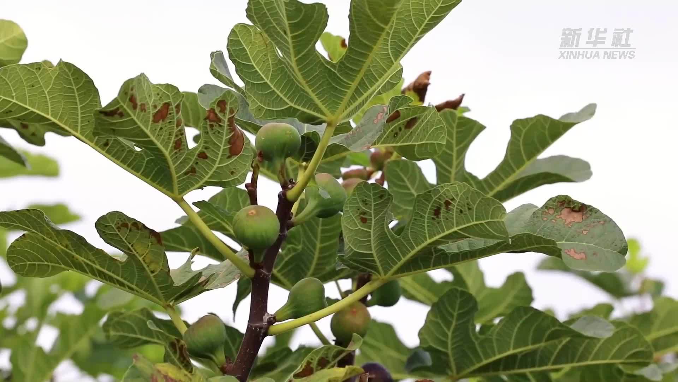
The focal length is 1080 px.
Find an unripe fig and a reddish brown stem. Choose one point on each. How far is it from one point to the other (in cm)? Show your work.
Unripe fig: pixel (303, 300), depth ≈ 76.8 cm
Reddish brown stem: pixel (261, 297), depth ≈ 74.9 cm
Gap across the image ≈ 2.9 cm
Depth gap = 76.8 - 74.9 = 1.9 cm
Straight-line distance = √(gap across the image² + depth gap²) = √(2.9² + 1.9²) = 3.5 cm
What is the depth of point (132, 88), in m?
0.715
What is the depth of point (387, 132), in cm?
78.1
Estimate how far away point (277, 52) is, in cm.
78.1
